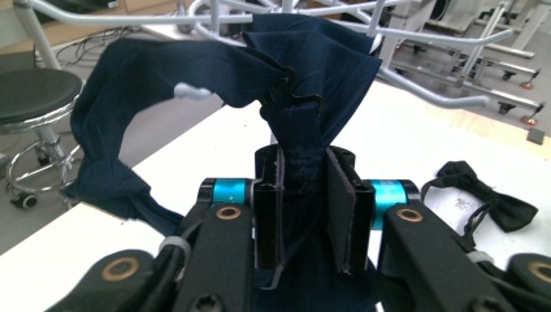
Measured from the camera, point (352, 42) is 98 mm away.
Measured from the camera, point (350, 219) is 73 mm away.
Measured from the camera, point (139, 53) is 93 mm away.
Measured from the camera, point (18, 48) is 1726 mm away.
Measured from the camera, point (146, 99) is 95 mm away.
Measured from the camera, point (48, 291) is 228 mm away.
